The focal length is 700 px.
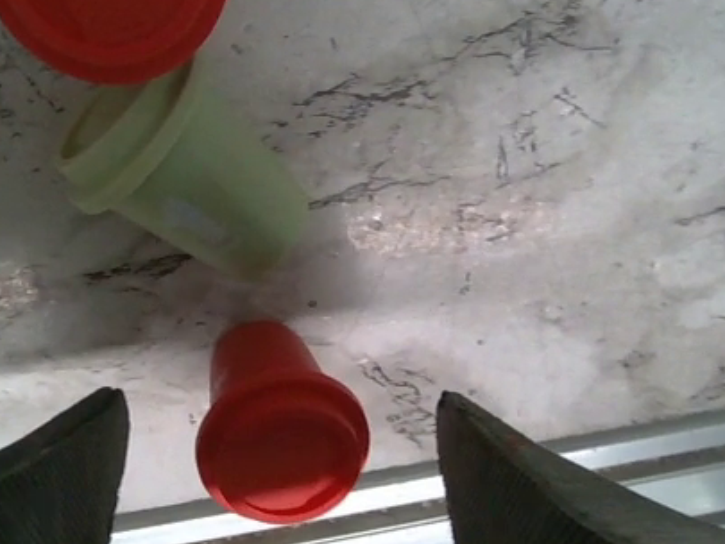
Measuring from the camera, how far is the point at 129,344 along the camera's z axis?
6.47 inches

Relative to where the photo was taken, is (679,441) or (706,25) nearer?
(706,25)

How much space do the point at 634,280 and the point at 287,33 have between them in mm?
114

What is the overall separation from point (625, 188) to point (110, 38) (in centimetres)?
13.3

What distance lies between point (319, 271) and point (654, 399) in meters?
0.115

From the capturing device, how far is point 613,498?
91 millimetres

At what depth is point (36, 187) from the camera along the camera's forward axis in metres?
0.144

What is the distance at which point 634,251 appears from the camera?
193 millimetres

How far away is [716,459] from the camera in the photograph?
0.235 meters

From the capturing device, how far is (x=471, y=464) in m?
0.119

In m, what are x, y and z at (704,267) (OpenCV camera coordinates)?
(0.093, -0.001, 0.202)

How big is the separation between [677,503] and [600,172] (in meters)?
0.125

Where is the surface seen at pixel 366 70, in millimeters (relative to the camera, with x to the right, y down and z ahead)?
(0, -43, 155)

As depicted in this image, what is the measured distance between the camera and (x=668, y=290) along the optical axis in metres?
0.202

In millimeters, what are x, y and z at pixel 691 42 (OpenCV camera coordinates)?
(76, -53, 174)

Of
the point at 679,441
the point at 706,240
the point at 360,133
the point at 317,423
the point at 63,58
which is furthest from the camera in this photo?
the point at 679,441

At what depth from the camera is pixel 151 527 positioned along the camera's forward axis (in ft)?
0.616

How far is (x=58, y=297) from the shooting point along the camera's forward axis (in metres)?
0.155

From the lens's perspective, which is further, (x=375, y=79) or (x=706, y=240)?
(x=706, y=240)

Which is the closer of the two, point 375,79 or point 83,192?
point 83,192

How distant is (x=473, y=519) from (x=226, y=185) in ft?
0.235

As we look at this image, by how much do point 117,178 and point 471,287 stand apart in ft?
0.324

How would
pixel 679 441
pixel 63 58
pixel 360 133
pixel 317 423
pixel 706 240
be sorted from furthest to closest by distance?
pixel 679 441 → pixel 706 240 → pixel 360 133 → pixel 317 423 → pixel 63 58
